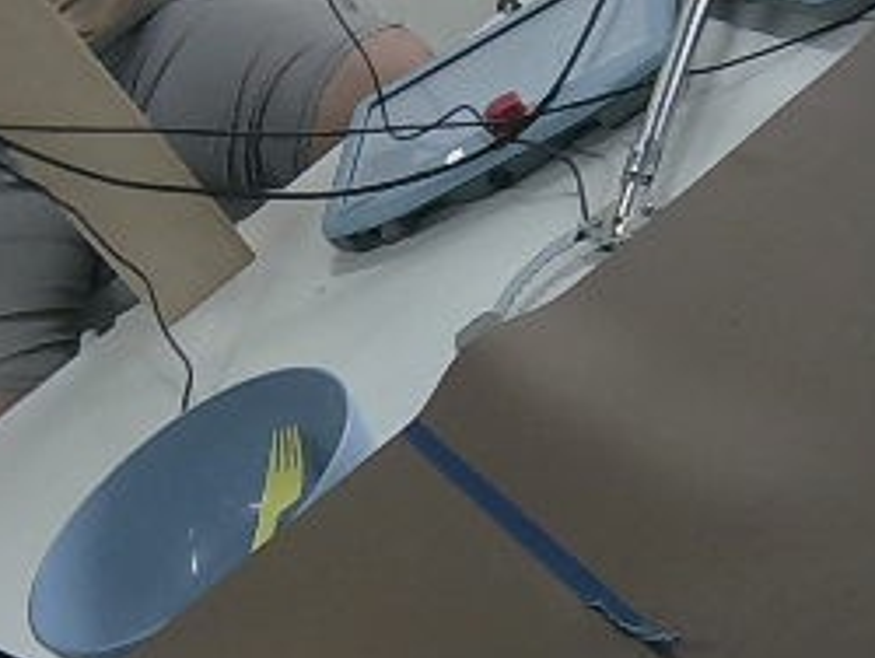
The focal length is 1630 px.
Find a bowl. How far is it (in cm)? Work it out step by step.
Pixel: (166, 523)
Edge pixels: (35, 634), (338, 379)
Size in pixels = √((338 - 35)² + (634 - 379)²) = 396 px
True size ≈ 19.6 cm
Depth = focal length · true size / size in pixels = 1630 · 19.6 / 396 = 80.7 cm
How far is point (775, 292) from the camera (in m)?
0.649
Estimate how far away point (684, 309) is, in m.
0.674
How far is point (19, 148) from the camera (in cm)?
120.0
